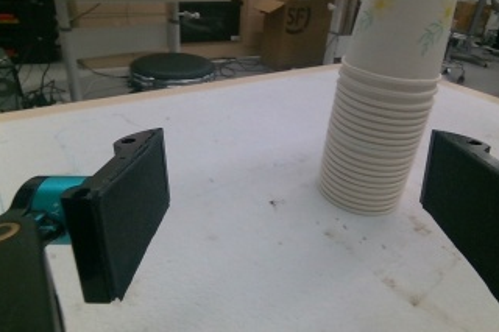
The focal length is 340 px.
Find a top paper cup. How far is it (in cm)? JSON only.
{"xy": [396, 47], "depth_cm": 21.4}
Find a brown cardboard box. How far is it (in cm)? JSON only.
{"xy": [298, 16], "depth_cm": 256.6}
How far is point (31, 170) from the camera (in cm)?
27.9
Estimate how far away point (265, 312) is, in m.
0.189
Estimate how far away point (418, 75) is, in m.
0.221
